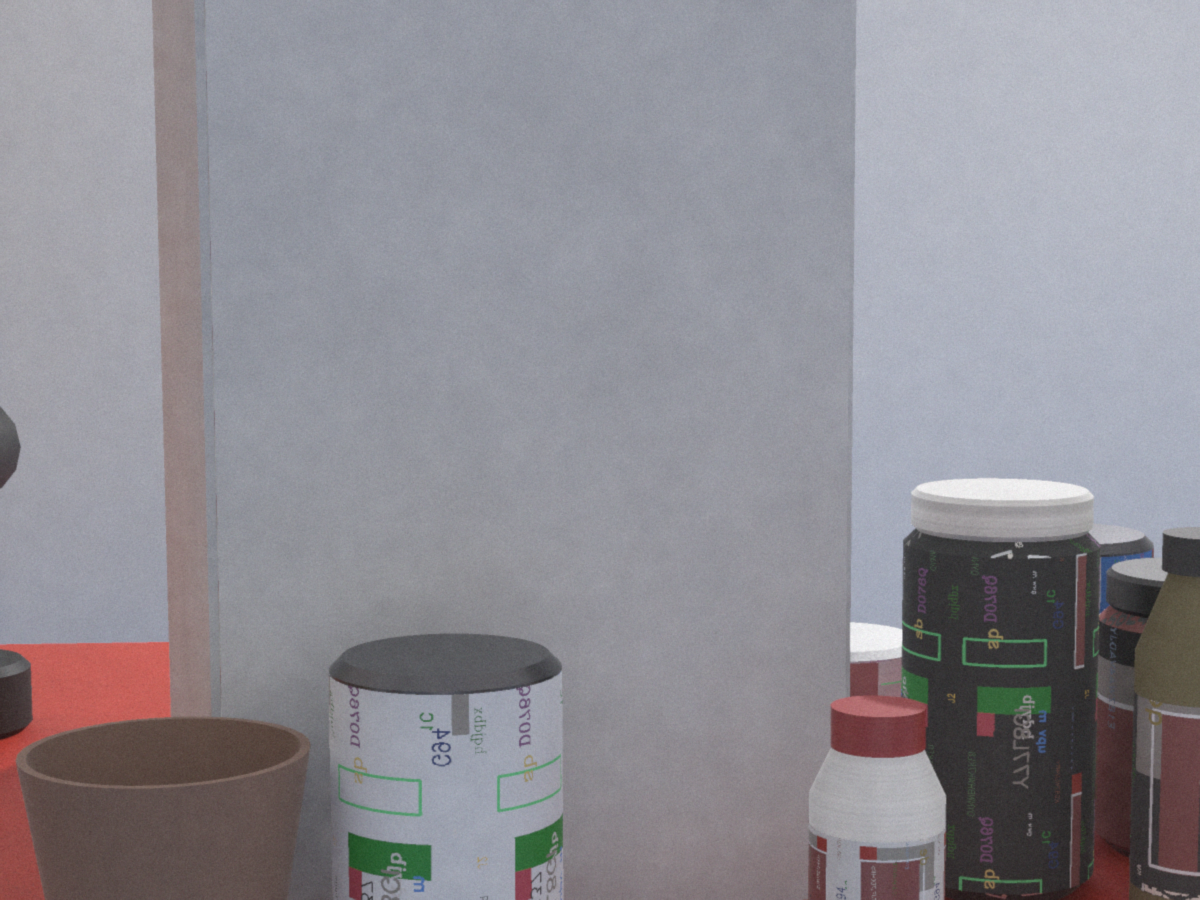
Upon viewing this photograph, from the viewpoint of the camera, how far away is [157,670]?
1176mm

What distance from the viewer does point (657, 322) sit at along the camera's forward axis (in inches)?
29.19

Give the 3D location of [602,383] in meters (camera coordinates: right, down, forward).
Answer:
(0.001, -0.023, 0.738)

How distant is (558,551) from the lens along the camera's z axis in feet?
2.43

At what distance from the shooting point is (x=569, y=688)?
0.75 metres

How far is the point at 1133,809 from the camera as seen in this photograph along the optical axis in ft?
2.45

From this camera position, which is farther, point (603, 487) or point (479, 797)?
point (603, 487)

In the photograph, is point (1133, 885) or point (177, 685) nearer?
point (1133, 885)

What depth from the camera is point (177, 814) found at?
629 mm

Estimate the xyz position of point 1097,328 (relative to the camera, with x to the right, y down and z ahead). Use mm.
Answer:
(948, -231, 4069)

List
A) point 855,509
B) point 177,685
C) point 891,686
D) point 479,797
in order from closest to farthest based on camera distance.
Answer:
point 479,797 < point 177,685 < point 891,686 < point 855,509

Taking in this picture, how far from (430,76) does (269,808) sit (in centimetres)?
24.6

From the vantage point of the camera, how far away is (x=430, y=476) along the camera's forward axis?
72.6 cm

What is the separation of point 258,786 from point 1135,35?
3638mm

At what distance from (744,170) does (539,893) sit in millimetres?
258

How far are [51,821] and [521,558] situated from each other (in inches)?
7.25

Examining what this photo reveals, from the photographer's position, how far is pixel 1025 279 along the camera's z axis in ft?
13.42
